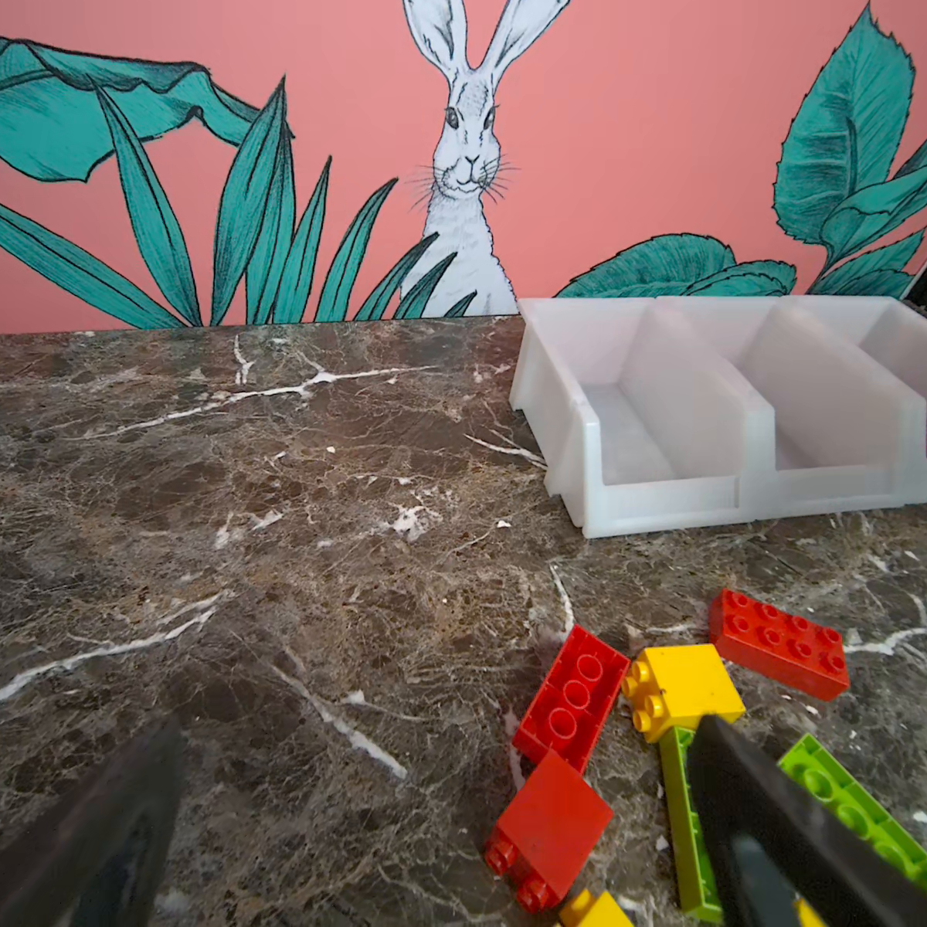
**Question:** After a vertical flip (top swapped with bottom), which half of the image would the yellow brick at (x=679, y=687) be in, left or right?
**Answer:** right

**Question:** Is nudging the yellow brick at (x=679, y=687) to the right in the camera frame the way to close the gap between it and the gripper?
**Answer:** no

